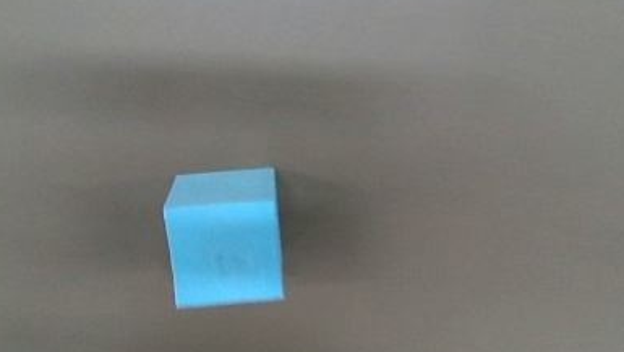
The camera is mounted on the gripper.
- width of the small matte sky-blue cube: 60 millimetres
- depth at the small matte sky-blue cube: 340 millimetres
